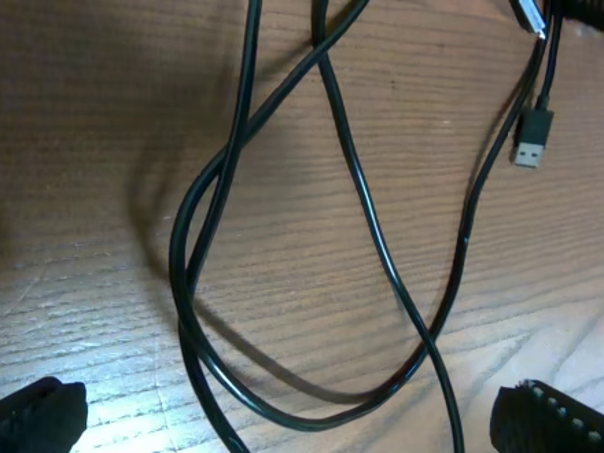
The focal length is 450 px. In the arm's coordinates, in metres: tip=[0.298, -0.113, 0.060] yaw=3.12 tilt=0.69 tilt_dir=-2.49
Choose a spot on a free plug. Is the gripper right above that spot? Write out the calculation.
Free plug: pixel (531, 135)
Spot straight below the gripper: (179, 335)
Offset right in the image ~ 0.198 m
Offset up in the image ~ 0.090 m
Image right, in the arm's axes = (cos(yaw), sin(yaw)) = (cos(3.12), sin(3.12)) = (-1.000, 0.022)
Image up, in the arm's axes = (-sin(yaw), cos(yaw)) = (-0.022, -1.000)
Move = offset right * image right + offset up * image up = 0.198 * (-1.000, 0.022) + 0.090 * (-0.022, -1.000) = (-0.200, -0.086) m
New position = tip + move = (0.298, -0.113) + (-0.200, -0.086) = (0.098, -0.199) m
Length of the move = sqrt((-0.200)**2 + (-0.086)**2) = 0.218 m
Lined up (within 0.02 m)? 0.218 >= 0.02, so no
